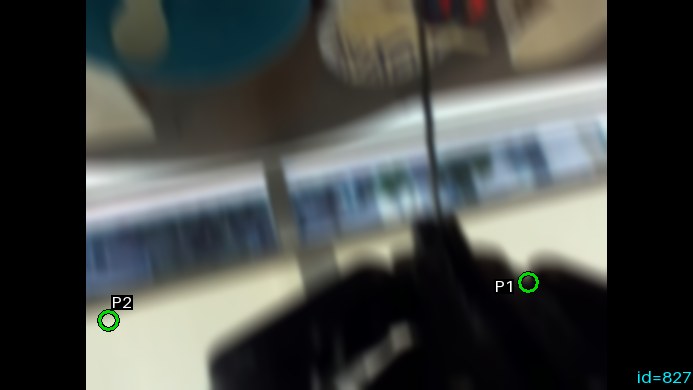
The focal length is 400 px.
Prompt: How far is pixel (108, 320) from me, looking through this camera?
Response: about 79.6 cm

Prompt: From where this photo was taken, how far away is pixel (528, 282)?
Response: about 11.8 cm

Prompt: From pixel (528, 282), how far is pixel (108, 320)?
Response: about 88.2 cm

